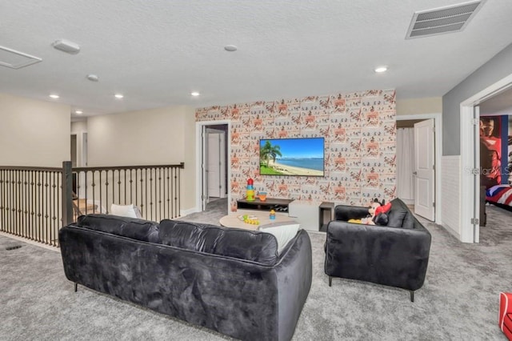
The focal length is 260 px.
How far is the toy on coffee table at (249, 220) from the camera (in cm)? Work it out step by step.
Opposite edges: (239, 217), (259, 221)
Actual size ≈ 28.1 cm
Apparent size = sqrt((259 - 239)^2 + (221 - 217)^2) = 20 px
Distance from the camera = focal length * actual size / apparent size = 260 * 28.1 / 20 = 365.3 cm
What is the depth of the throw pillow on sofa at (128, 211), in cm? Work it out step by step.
Opposite edges: (110, 208), (140, 212)
Actual size ≈ 30.4 cm
Apparent size = sqrt((140 - 110)^2 + (212 - 208)^2) = 30 px
Distance from the camera = focal length * actual size / apparent size = 260 * 30.4 / 30 = 263.5 cm
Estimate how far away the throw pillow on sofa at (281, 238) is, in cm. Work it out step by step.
Opposite edges: (258, 229), (300, 225)
Actual size ≈ 30.5 cm
Apparent size = sqrt((300 - 258)^2 + (229 - 225)^2) = 42 px
Distance from the camera = focal length * actual size / apparent size = 260 * 30.5 / 42 = 188.8 cm
